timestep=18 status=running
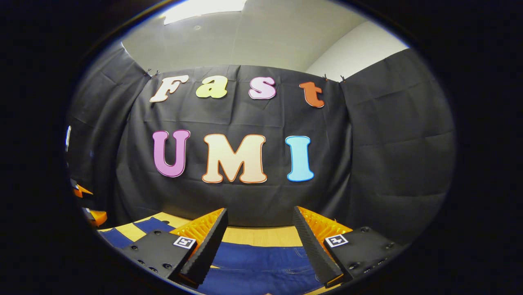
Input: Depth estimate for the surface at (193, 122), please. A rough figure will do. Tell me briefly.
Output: Roughly 704 millimeters.
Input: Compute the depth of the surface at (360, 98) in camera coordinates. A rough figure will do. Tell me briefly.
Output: 778 millimeters from the camera.
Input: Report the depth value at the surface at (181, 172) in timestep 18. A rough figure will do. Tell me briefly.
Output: Depth: 629 millimeters.
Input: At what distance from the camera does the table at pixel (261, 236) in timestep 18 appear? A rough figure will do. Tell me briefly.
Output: Maybe 564 millimeters.
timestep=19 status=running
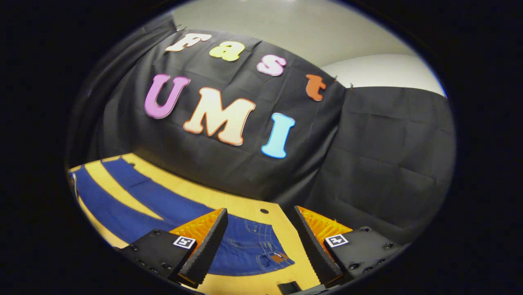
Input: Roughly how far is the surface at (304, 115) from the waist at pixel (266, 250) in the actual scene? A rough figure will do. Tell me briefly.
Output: 937 millimeters
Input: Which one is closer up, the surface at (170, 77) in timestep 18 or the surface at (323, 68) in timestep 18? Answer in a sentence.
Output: I'd say the surface at (170, 77) in timestep 18.
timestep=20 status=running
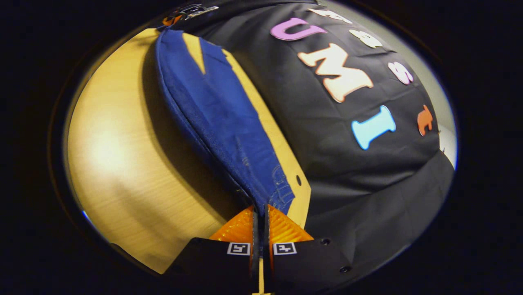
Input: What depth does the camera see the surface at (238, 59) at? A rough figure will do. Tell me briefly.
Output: Estimated at 588 millimeters.
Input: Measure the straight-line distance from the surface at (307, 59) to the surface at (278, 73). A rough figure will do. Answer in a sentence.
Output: It's about 190 millimeters.
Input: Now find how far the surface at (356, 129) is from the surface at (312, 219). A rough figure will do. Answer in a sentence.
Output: The distance is about 713 millimeters.
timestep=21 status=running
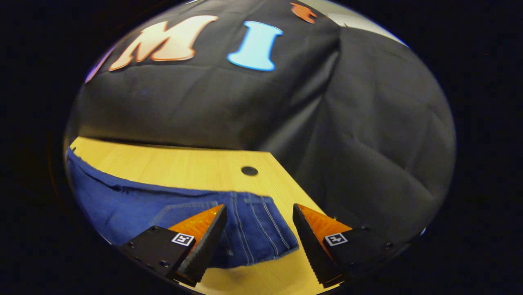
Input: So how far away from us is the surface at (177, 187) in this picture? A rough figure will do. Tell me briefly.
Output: Around 234 millimeters.
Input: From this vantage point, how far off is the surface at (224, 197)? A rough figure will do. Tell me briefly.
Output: 256 millimeters or so.
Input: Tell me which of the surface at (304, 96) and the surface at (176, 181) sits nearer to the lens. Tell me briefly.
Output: Closer: the surface at (176, 181)
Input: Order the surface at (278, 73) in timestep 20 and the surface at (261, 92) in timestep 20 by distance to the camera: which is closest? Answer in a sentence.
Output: The surface at (278, 73) in timestep 20 is closer to the camera.
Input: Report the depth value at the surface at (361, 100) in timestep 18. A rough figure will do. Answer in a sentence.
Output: The depth is 774 millimeters.
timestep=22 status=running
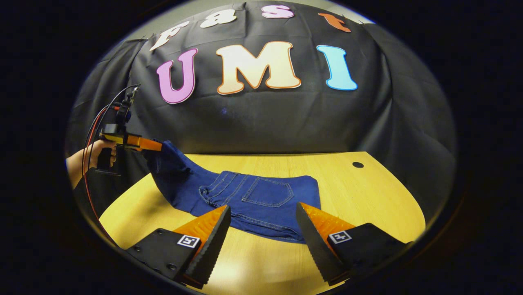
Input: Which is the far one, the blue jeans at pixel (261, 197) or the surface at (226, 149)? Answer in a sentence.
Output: The surface at (226, 149) is further.
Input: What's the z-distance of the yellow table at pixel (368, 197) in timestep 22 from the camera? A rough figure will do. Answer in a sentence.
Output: It's roughly 291 millimeters from the lens.
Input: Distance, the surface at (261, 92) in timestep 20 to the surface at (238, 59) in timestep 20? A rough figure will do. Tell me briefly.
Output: 288 millimeters
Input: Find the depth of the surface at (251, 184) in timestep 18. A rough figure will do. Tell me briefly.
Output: 702 millimeters.
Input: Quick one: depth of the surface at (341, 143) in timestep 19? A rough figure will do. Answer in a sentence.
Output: The surface at (341, 143) in timestep 19 sits about 925 millimeters away.
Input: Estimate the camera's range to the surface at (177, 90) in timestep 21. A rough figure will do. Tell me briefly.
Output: Depth: 327 millimeters.
